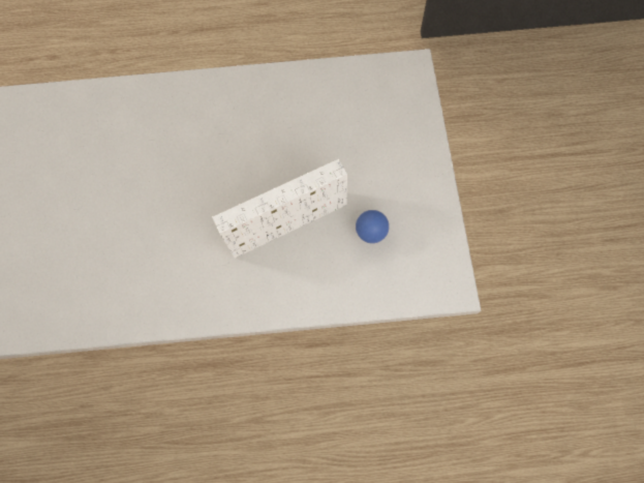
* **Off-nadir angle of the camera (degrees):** 20 deg
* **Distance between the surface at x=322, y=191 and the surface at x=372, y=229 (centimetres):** 12 cm
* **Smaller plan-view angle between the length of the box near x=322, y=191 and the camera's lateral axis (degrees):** 27 deg
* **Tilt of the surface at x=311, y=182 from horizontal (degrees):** 1 deg
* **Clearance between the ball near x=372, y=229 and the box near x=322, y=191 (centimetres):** 5 cm
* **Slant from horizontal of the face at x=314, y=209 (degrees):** 90 deg
